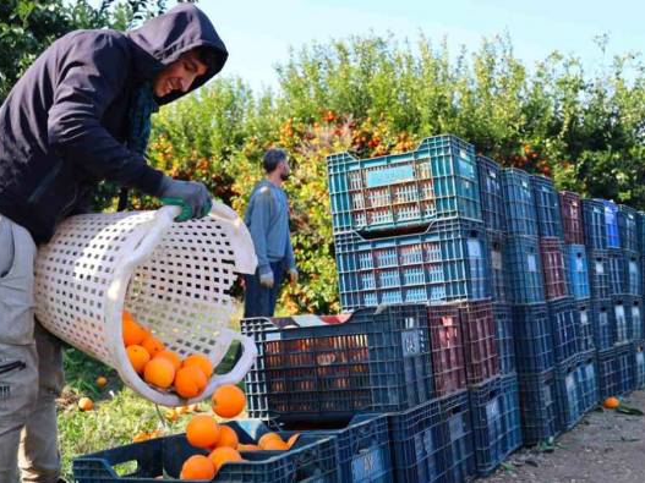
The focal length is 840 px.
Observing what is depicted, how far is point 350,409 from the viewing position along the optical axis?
3611 mm

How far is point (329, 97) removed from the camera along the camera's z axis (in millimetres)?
11552

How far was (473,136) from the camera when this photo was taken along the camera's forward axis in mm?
11750

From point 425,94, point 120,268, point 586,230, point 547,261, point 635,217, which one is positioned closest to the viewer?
point 120,268

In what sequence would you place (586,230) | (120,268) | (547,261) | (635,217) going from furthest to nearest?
1. (635,217)
2. (586,230)
3. (547,261)
4. (120,268)

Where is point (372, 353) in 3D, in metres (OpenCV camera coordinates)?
(0.21, 0.48, 3.56)

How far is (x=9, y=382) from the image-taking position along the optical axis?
271 cm

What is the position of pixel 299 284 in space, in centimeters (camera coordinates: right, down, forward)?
(-28, 52, 1008)

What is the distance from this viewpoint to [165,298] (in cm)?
339

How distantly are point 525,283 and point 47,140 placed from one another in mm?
3351

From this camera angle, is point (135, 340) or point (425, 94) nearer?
point (135, 340)

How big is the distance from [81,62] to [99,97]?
146mm

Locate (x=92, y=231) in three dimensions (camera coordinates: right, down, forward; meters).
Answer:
(-0.79, -0.03, 2.86)

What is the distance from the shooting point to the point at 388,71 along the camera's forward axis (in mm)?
11883

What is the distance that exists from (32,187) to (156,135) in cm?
935

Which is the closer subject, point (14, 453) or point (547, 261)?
point (14, 453)

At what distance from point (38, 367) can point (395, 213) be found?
213 centimetres

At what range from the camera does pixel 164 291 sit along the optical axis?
11.0 feet

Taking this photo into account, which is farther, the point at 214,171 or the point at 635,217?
the point at 214,171

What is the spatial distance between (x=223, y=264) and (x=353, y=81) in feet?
28.3

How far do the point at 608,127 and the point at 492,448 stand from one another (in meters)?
10.3

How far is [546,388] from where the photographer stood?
17.6 feet

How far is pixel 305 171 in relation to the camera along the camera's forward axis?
9890 millimetres
